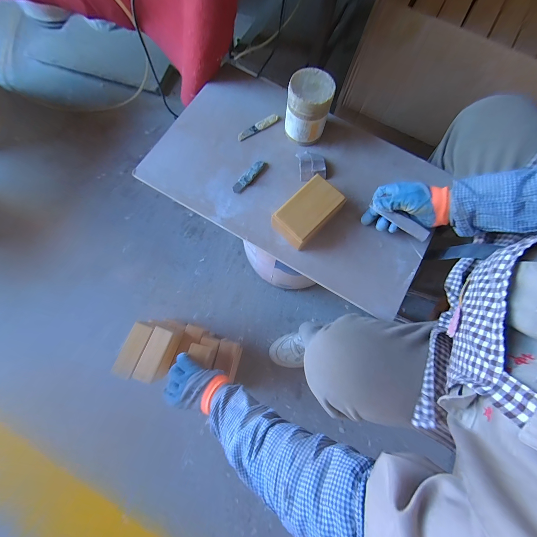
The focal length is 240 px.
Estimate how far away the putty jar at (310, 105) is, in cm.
48.5
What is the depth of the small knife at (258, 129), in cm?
53.2
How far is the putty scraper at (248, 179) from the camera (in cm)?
50.1
